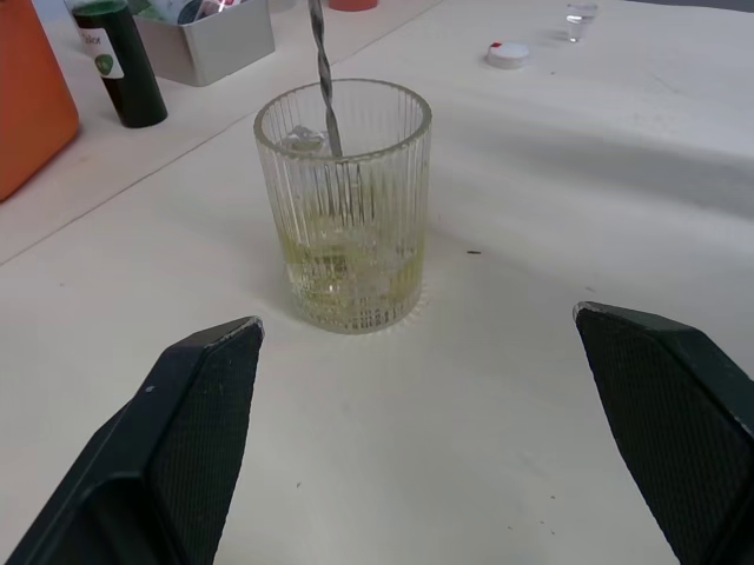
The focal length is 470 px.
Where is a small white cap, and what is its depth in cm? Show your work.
Location: (507, 55)
Endpoints: (488, 55), (528, 55)
Size in the image = 528 - 488 = 40 px
True size ~ 3.7 cm
Depth = focal length * true size / size in the image = 470 * 3.7 / 40 = 43.5 cm
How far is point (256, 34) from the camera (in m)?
0.454
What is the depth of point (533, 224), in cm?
27.7
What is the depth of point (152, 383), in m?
0.068
